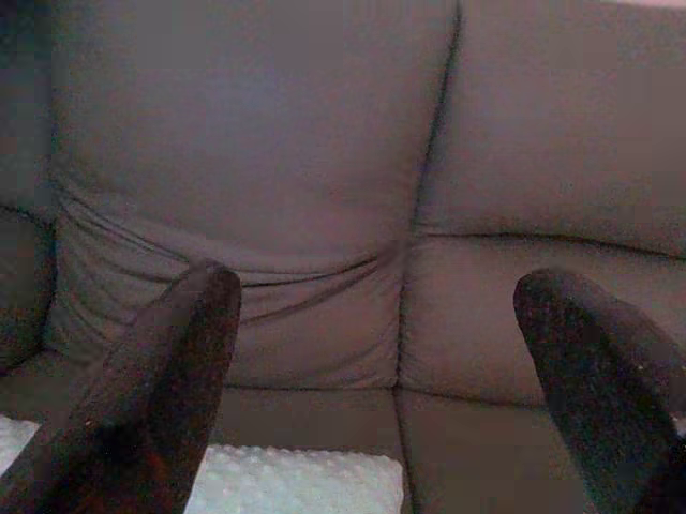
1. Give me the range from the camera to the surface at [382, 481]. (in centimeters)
40.3
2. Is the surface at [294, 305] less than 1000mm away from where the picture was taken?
Yes.
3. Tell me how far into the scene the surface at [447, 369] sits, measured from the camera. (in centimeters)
62.2
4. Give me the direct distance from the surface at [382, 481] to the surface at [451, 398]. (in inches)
9.9
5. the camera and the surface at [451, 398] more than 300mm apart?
Yes.
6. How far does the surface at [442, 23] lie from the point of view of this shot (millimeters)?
538
